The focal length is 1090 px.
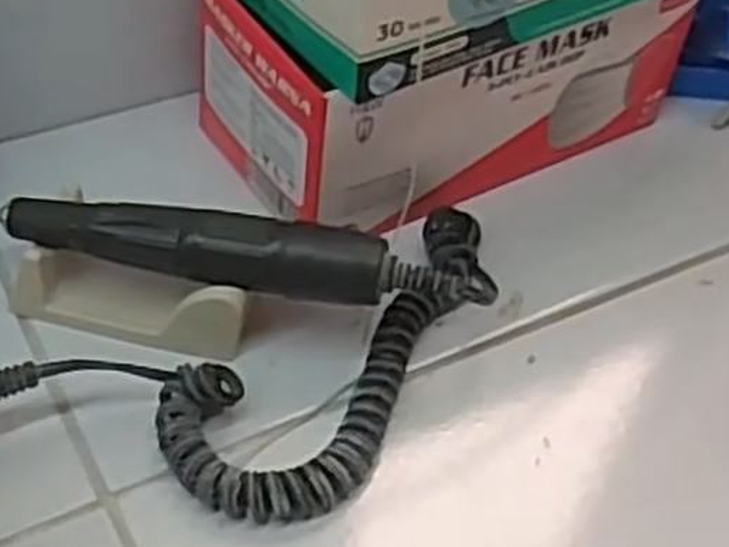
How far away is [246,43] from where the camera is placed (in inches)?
16.64

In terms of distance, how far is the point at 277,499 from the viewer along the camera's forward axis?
0.363 m

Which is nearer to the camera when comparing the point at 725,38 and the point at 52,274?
the point at 52,274

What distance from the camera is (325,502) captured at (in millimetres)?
372

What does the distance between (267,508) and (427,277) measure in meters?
0.099

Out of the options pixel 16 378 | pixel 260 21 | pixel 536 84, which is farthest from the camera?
pixel 536 84

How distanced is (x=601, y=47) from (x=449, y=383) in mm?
428

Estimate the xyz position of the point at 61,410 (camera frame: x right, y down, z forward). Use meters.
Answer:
(-0.110, 0.050, 0.393)

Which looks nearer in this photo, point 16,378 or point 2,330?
point 16,378

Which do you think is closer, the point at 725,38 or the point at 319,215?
the point at 319,215

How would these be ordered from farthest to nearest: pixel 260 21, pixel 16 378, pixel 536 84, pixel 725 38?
pixel 725 38
pixel 536 84
pixel 260 21
pixel 16 378

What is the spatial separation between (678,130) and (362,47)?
0.236m

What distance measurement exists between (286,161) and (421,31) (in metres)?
0.087

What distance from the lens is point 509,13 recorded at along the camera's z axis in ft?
1.310

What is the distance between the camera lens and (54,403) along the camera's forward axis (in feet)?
1.292

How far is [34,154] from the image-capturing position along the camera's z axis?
0.478 m

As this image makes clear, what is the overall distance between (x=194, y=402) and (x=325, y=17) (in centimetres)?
14.2

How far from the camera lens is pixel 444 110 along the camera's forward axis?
16.80 inches

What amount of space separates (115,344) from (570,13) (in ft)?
0.713

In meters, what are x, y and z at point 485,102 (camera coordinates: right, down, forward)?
(0.048, -0.069, 0.438)

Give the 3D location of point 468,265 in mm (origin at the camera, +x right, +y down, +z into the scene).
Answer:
(41, -4, 435)

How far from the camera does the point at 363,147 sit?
416mm

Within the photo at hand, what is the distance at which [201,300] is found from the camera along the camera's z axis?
0.396 meters
